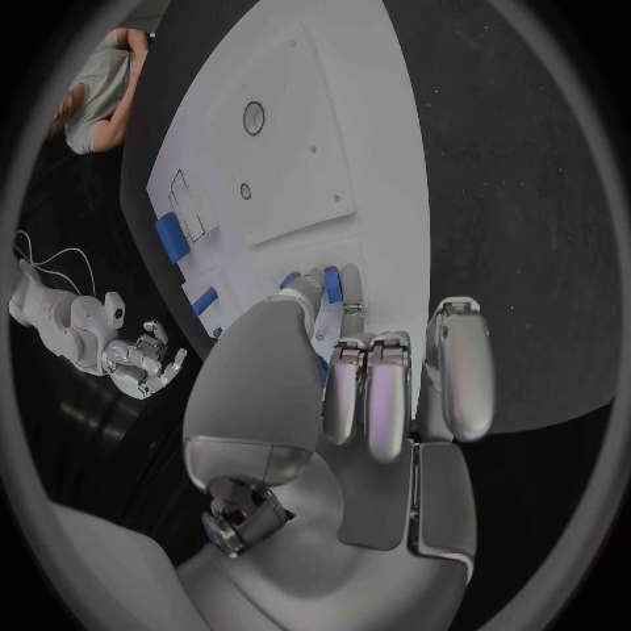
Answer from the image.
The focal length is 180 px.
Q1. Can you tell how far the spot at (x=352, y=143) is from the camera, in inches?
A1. That's 3.6 in.

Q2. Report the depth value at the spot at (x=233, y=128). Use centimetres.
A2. That's 10.5 cm.

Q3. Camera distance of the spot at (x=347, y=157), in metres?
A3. 0.098 m or so.

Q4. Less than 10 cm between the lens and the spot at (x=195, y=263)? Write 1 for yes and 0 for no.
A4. 0

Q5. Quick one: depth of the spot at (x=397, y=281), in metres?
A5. That's 0.131 m.

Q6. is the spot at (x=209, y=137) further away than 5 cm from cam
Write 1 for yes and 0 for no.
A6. 1

